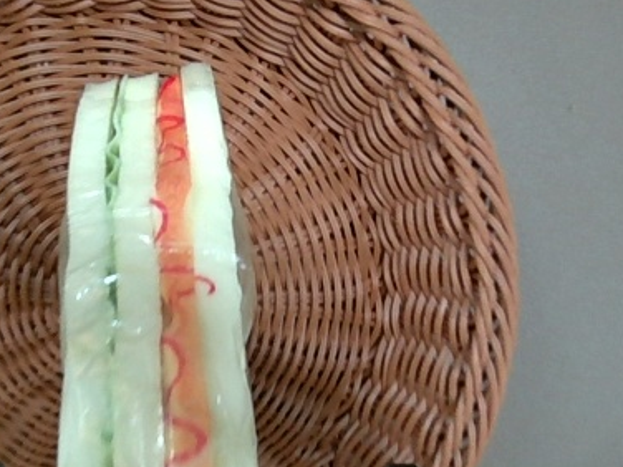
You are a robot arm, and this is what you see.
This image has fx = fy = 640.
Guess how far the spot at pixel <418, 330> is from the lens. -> 255 millimeters
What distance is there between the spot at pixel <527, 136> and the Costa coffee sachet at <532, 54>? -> I can't tell, because I don't see any Costa coffee sachet.
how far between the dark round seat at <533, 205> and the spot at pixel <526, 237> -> I can't answer that: there isn't a dark round seat in the photo.
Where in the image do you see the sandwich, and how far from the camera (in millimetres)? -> <154, 310>, 162 millimeters
